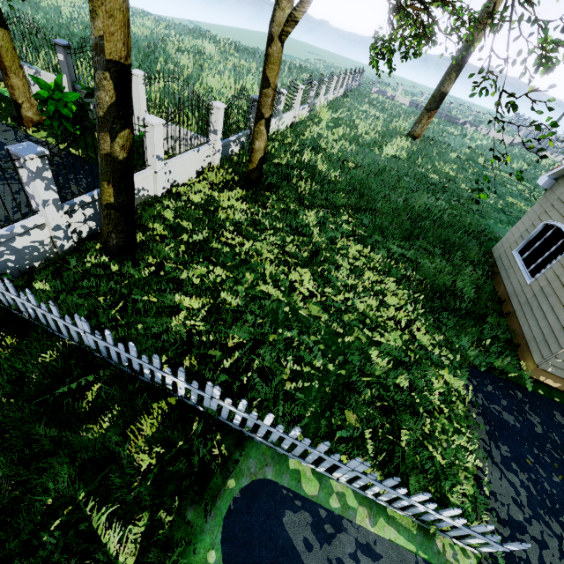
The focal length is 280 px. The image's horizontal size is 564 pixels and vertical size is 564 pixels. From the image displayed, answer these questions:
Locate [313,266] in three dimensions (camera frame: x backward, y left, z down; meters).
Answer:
(-8.19, -0.91, -0.45)

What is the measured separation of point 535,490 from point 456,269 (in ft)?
22.1

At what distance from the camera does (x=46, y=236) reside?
606cm

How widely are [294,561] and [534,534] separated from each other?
427 cm

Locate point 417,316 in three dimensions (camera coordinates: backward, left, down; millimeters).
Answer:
(-7621, -3656, 941)

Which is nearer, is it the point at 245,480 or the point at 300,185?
the point at 245,480

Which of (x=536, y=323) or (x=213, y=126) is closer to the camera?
(x=536, y=323)

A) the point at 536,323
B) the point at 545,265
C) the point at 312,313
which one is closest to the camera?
the point at 312,313

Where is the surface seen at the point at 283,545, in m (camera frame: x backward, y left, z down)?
(-4.04, -0.02, 3.76)

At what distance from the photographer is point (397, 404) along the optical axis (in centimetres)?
591

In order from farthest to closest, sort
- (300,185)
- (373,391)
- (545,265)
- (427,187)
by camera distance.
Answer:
(427,187) → (300,185) → (545,265) → (373,391)

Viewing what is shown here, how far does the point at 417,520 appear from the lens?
4.48m

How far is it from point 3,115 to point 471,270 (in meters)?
18.6

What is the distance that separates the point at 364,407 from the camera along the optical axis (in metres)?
5.34

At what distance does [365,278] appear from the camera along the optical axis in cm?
850

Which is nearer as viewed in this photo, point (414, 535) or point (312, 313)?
point (414, 535)

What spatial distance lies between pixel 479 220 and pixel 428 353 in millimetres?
10335

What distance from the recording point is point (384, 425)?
5.55m

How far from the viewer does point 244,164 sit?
39.0 feet

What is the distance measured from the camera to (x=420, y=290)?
8500 mm

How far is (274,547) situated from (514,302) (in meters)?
9.60

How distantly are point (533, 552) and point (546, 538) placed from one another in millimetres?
426

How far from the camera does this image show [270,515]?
4238 mm
